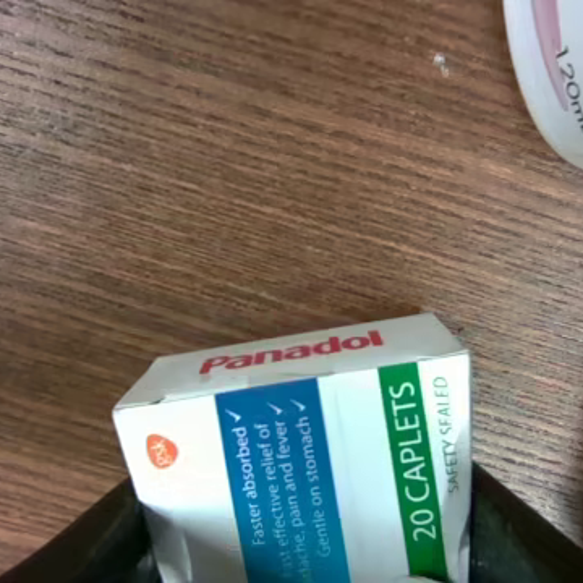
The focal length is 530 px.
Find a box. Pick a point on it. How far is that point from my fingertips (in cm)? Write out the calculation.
Where the fingertips would meet: at (322, 482), depth ~ 9.5 cm
Box: at (293, 434), depth ~ 7.2 cm
Forward = object depth - fingertip depth = 7.2 - 9.5 = -2.3 cm
Right of the fingertips ~ -0.4 cm
Down from the fingertips ~ -1.5 cm
Total distance = sqrt(forward**2 + right**2 + down**2) = sqrt((-2.3)**2 + (-0.4)**2 + (-1.5)**2) = 2.8 cm
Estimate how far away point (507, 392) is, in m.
0.10
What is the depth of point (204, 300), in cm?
9.6
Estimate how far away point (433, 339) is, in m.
0.08
